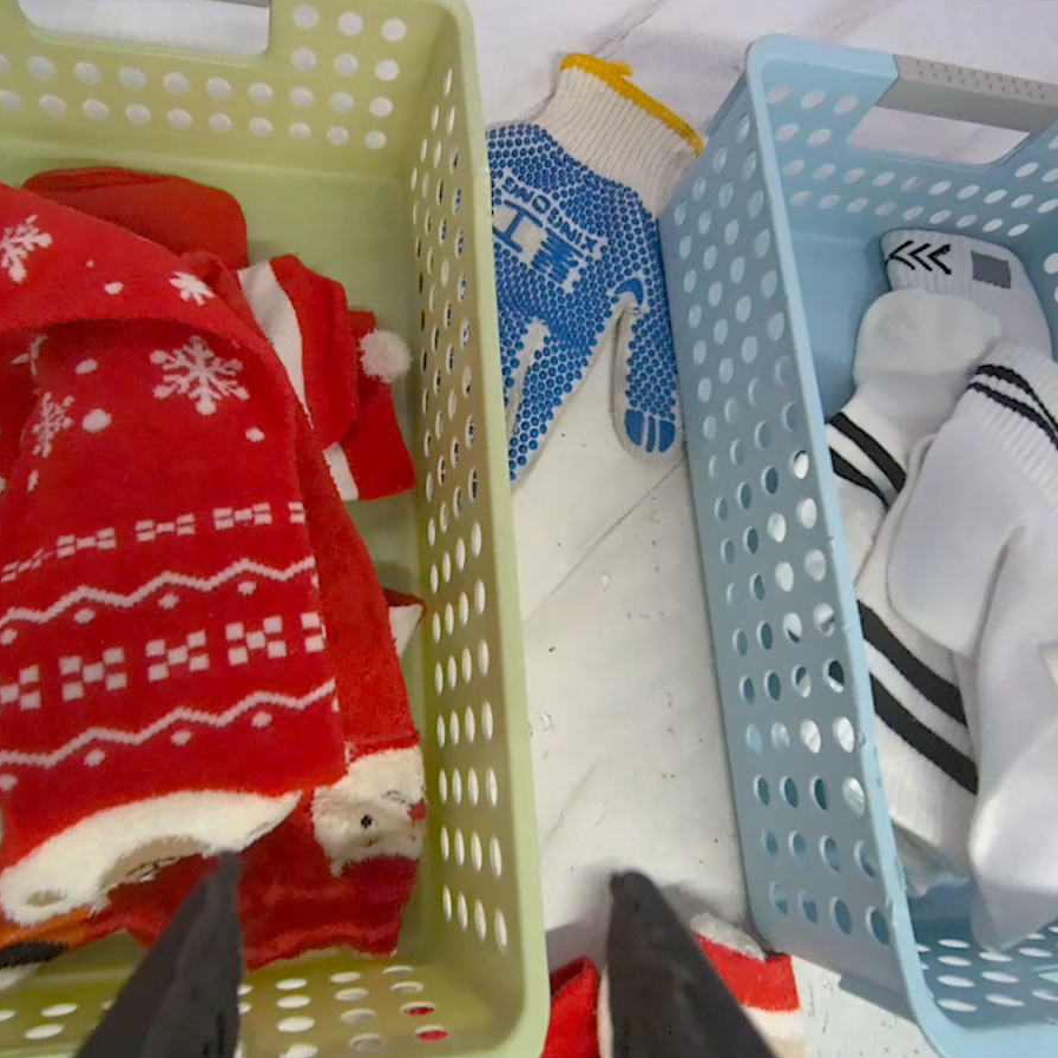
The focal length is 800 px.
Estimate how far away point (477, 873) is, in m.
0.204
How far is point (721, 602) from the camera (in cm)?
28.6
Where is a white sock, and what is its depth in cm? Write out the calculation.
Position in the image: (953, 264)
Edge pixels: (882, 236), (1044, 313)
Apparent span = √((1044 - 882)² + (313 - 236)²) = 179 px
True span ≈ 8.3 cm
Distance = focal length × true span / apparent span = 800 × 8.3 / 179 = 37.1 cm
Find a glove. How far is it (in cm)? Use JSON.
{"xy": [591, 162], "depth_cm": 34.9}
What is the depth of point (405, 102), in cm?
29.4
